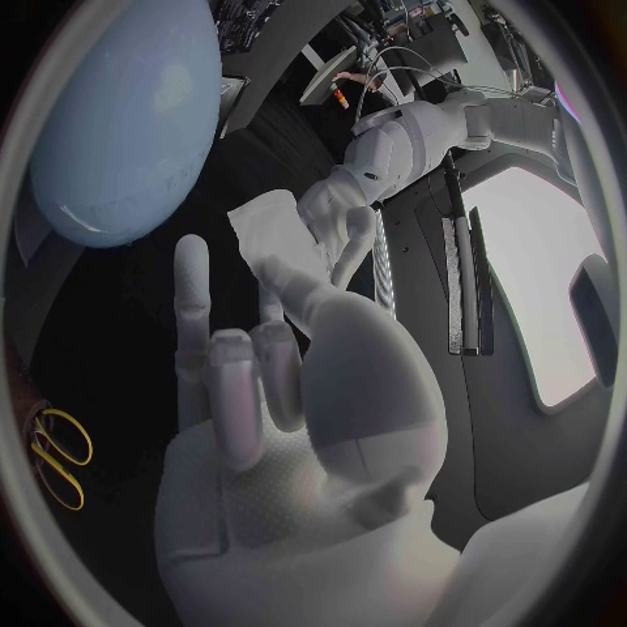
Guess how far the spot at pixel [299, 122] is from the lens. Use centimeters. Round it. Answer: 166 centimeters
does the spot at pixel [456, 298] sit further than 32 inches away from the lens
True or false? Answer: false
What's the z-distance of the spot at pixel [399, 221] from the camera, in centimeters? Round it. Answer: 211 centimeters
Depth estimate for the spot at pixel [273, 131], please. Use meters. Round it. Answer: 1.18 meters
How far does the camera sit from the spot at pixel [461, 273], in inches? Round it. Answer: 16 inches
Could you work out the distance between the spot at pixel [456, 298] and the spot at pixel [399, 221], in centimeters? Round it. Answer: 212 centimeters
